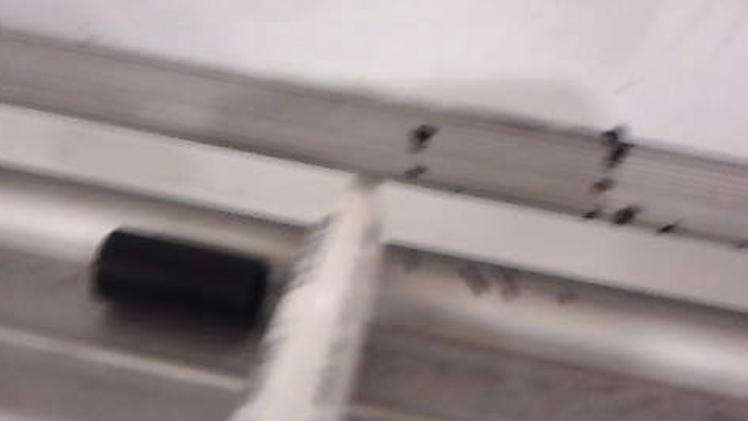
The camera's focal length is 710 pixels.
Prompt: What's the actual width across the short black cylindrical cap?
Response: 0.6 inches

Prompt: Please tell me how long the short black cylindrical cap is.
Response: 1.3 inches

